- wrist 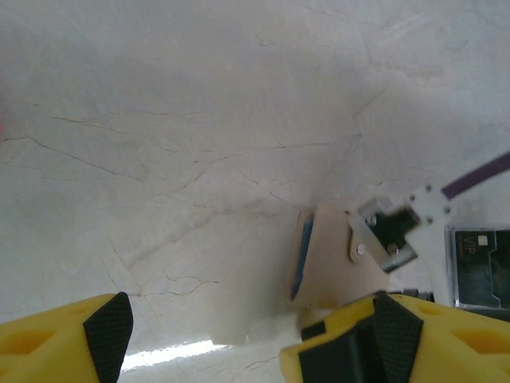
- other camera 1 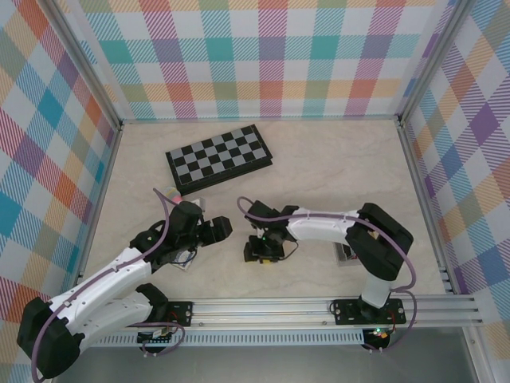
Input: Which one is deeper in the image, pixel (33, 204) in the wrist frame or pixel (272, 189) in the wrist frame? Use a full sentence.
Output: Of the two, pixel (272, 189) in the wrist frame and pixel (33, 204) in the wrist frame, the farther is pixel (272, 189) in the wrist frame.
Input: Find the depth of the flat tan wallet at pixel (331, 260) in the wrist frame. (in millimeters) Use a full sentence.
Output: Along the camera's viewing axis, the flat tan wallet at pixel (331, 260) in the wrist frame is 261 mm out.
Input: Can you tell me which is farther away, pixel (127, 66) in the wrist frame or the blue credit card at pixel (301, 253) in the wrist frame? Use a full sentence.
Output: Of pixel (127, 66) in the wrist frame and the blue credit card at pixel (301, 253) in the wrist frame, the one with the larger depth is the blue credit card at pixel (301, 253) in the wrist frame.
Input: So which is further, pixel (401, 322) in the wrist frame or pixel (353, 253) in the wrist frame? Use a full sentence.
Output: Measured from the camera, the farther of pixel (401, 322) in the wrist frame and pixel (353, 253) in the wrist frame is pixel (353, 253) in the wrist frame.
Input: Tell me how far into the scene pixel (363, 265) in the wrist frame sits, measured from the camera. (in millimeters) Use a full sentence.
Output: The distance between the lens and pixel (363, 265) in the wrist frame is 282 mm.
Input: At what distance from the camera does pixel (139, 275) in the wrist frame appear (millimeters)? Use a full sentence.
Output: The image puts pixel (139, 275) in the wrist frame at a depth of 183 mm.
